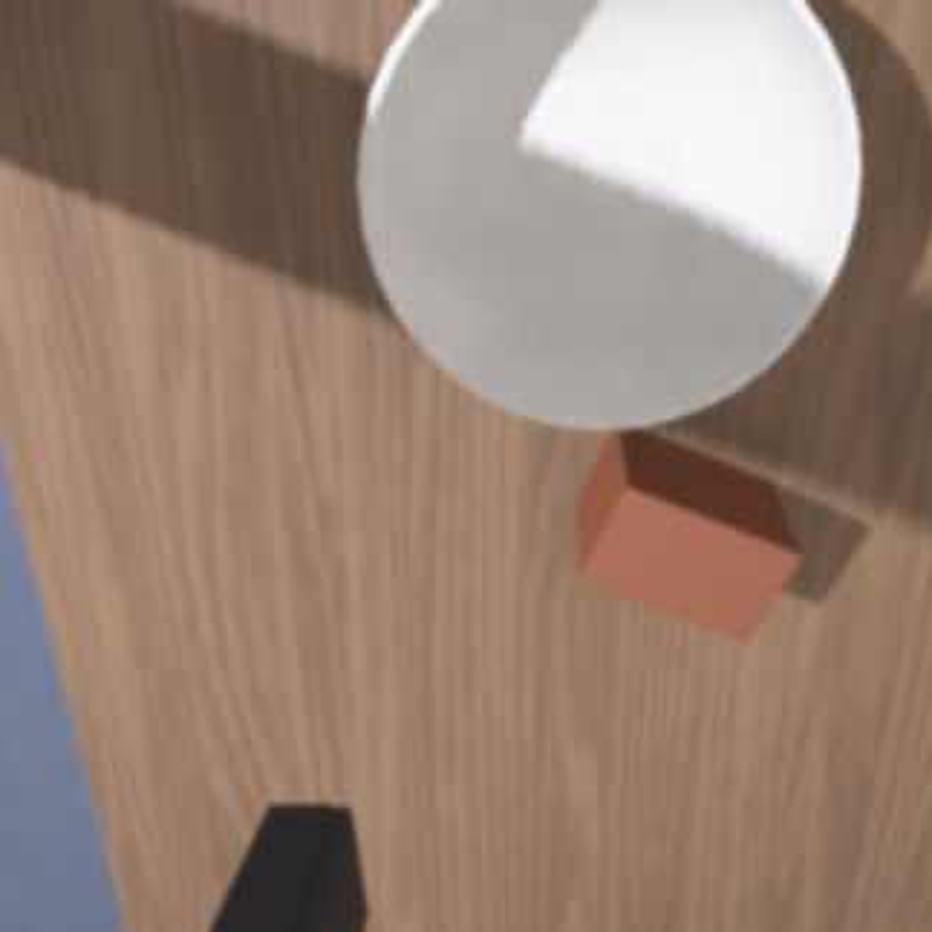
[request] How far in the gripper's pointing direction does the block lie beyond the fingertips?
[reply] 11.6 inches
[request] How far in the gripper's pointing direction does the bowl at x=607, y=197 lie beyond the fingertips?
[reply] 14.4 inches
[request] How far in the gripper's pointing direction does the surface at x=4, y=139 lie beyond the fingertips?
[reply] 14.4 inches
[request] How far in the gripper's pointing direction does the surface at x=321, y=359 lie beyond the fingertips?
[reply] 14.4 inches
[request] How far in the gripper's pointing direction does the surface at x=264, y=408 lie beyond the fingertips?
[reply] 14.4 inches
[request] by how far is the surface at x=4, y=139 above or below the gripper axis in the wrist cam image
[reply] Up: 0.5 inches
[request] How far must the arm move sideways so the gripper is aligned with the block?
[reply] Right: 1.5 inches
